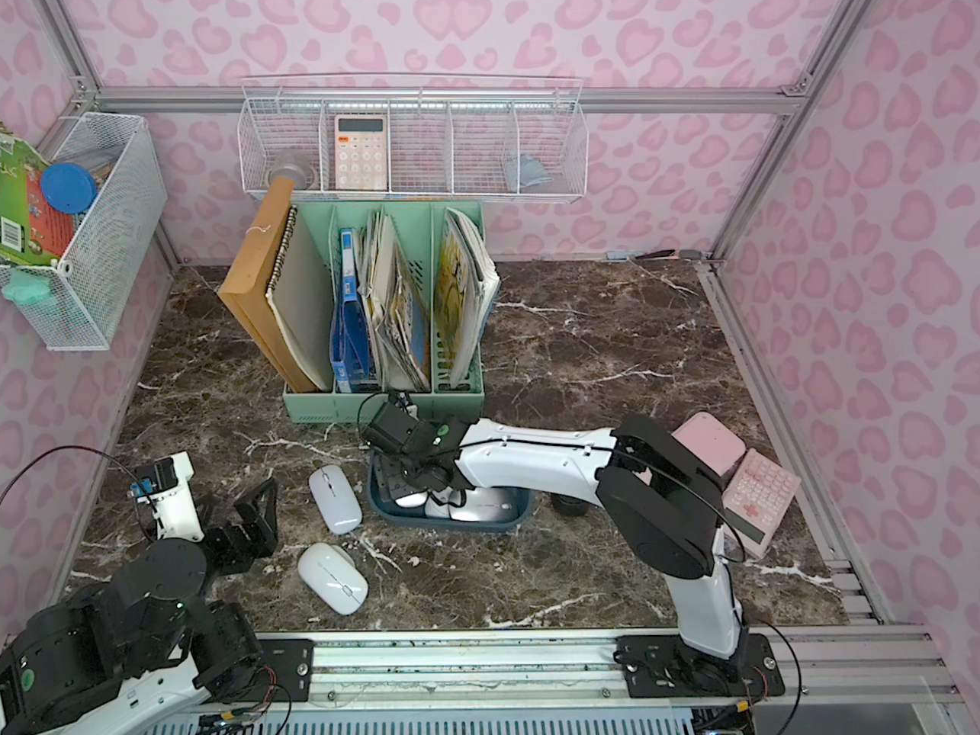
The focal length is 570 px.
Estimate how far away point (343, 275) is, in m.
0.896
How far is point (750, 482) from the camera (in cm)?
89.5
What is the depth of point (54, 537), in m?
0.884
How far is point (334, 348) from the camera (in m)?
0.885
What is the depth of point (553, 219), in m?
1.197
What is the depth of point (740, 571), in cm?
82.7
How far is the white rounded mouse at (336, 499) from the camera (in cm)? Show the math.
Opposite edges: (318, 464), (353, 534)
Actual size ≈ 12.1 cm
Size in the image = sqrt((353 - 318)^2 + (534 - 464)^2) = 78 px
Depth = focal length * actual size / size in the image = 570 * 12.1 / 78 = 88.4 cm
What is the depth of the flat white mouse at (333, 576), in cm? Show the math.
Opposite edges: (302, 546), (364, 607)
Actual size ≈ 12.5 cm
Size in the image = sqrt((364 - 302)^2 + (607 - 546)^2) = 87 px
Depth = focal length * actual size / size in the image = 570 * 12.5 / 87 = 81.9 cm
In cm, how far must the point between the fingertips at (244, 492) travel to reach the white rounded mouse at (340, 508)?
22.6
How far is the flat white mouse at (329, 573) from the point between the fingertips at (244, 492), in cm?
20.3
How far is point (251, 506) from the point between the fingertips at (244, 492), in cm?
10.4
